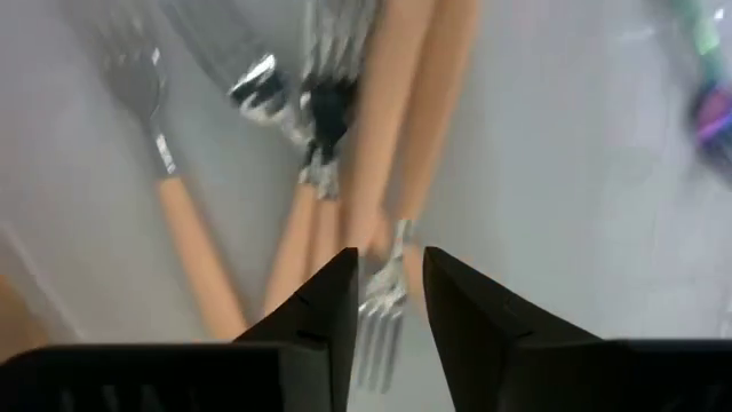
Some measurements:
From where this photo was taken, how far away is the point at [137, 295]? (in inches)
7.9 inches.

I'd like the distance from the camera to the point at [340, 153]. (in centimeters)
17.6 centimeters.

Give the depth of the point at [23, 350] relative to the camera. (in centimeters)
20.7 centimeters.

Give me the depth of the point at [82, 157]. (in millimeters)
173 millimeters.

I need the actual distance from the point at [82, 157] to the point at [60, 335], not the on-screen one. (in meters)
0.108 meters.

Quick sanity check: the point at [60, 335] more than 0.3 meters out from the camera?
No.

